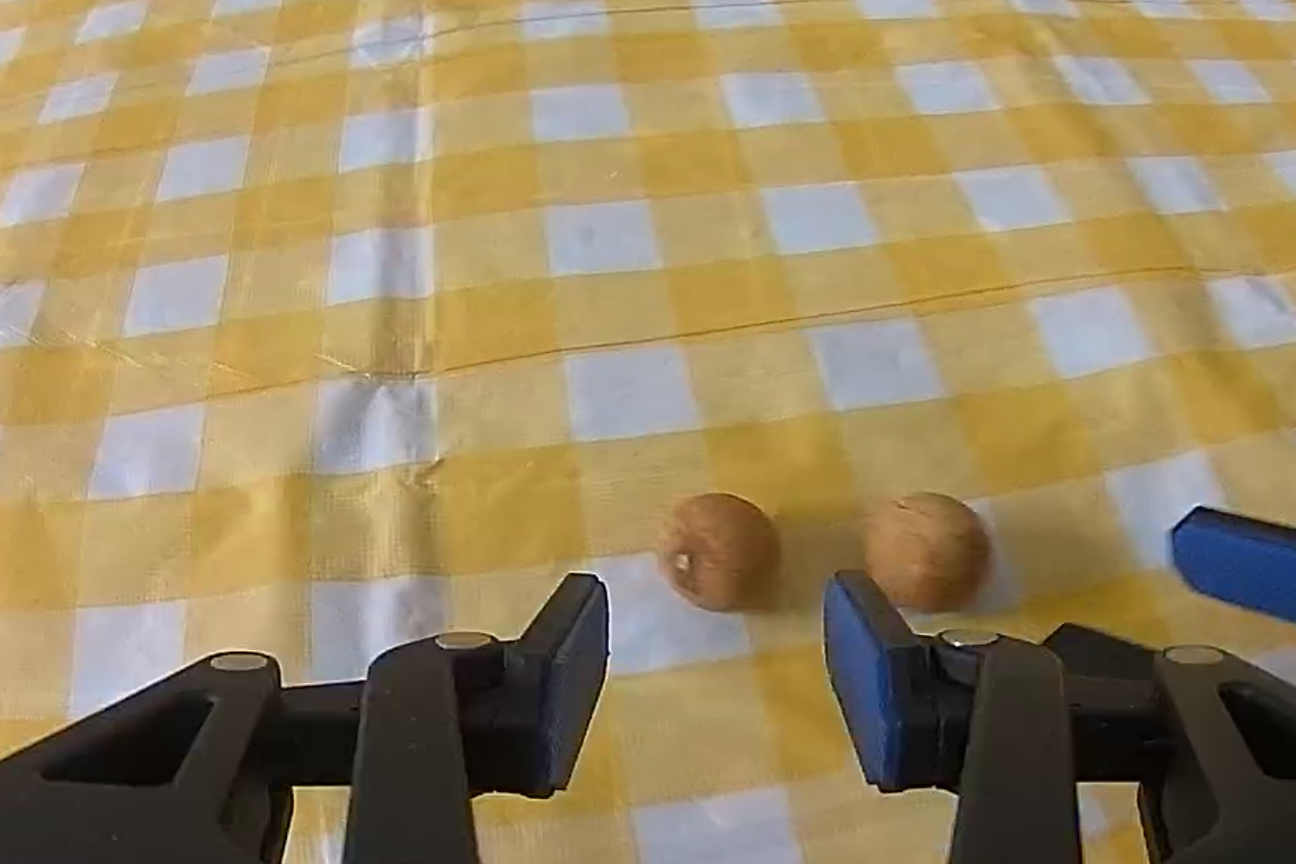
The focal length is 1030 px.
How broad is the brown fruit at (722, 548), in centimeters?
2.5 centimeters
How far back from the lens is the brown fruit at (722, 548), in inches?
8.2 inches
